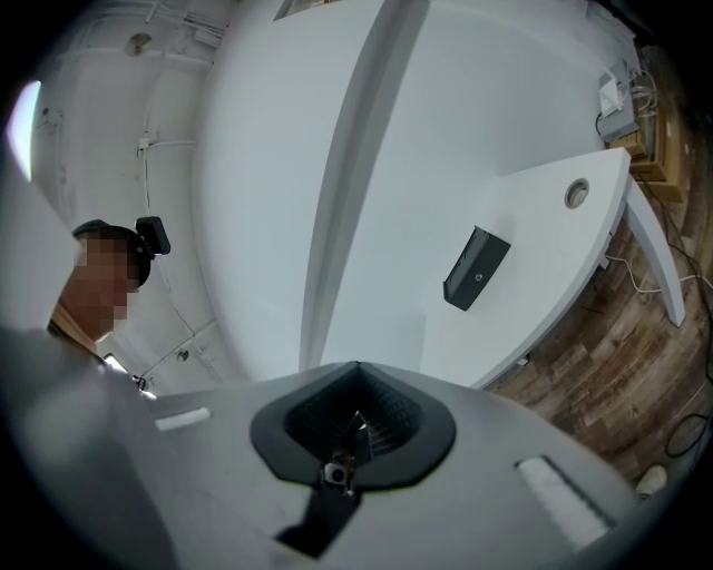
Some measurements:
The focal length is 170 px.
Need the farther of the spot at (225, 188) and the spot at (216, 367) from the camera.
spot at (216, 367)
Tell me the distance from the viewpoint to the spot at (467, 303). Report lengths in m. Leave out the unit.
0.463
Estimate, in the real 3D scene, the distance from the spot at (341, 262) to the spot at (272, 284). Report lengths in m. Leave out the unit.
0.547
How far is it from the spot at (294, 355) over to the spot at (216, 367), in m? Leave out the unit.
2.485
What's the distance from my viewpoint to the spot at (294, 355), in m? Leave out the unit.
1.378
